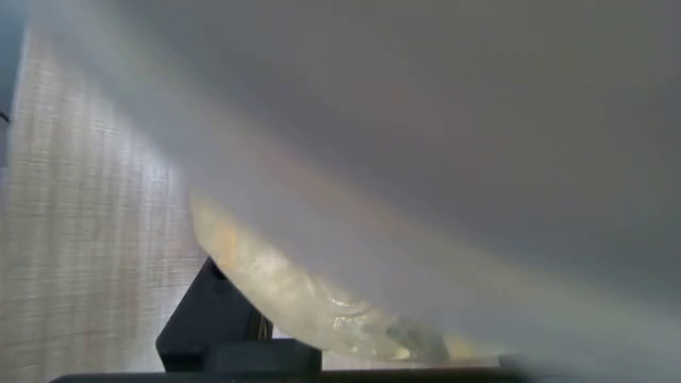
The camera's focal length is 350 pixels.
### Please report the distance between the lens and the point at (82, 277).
~13.8 centimeters

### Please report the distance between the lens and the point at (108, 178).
~15.0 centimeters

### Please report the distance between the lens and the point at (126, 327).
~14.5 centimeters

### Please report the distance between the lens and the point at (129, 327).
~14.6 centimeters

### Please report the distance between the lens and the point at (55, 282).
~13.3 centimeters

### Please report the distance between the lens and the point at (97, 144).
~15.0 centimeters

